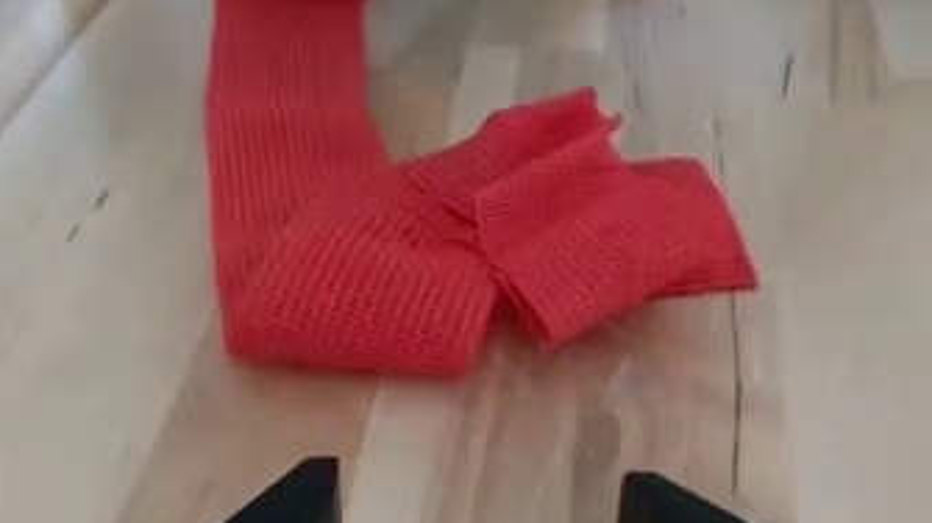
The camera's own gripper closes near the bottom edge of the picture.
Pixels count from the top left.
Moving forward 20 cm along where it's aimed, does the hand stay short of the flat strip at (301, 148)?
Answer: no
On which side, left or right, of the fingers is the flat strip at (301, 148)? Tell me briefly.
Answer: Hmm, left.
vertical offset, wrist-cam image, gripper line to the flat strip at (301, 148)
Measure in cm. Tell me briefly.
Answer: Moving 2.0 cm up aligns it.
